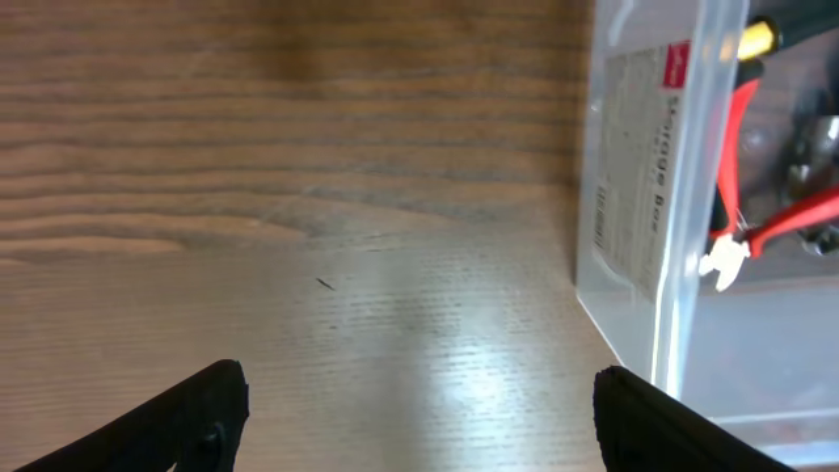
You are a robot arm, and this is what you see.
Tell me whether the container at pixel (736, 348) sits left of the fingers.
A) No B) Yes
A) No

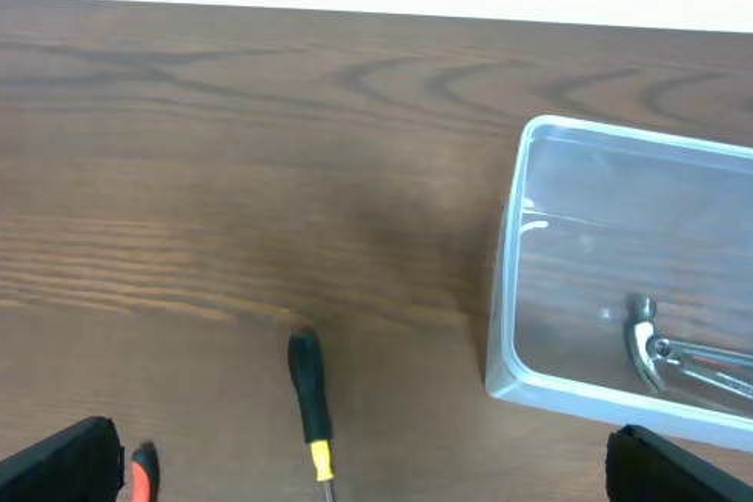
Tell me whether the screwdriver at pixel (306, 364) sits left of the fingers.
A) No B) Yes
B) Yes

